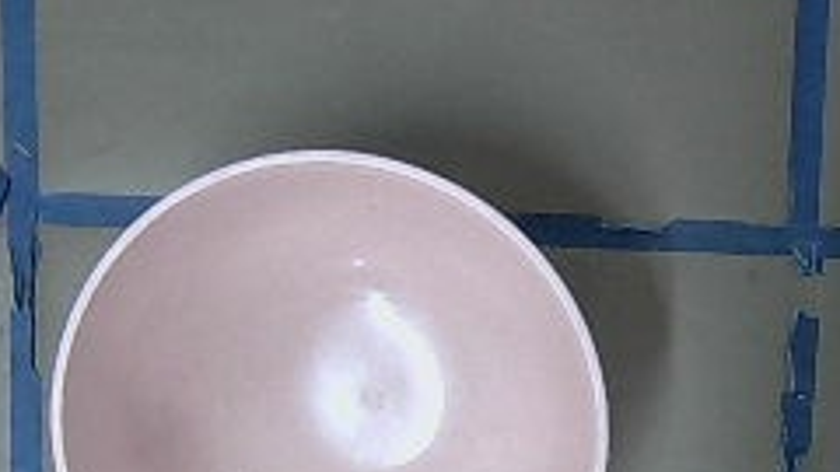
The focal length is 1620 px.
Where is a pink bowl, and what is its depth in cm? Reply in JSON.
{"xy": [330, 393], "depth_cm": 49.6}
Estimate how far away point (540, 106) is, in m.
0.49
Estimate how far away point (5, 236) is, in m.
0.50
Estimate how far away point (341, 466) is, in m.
0.50
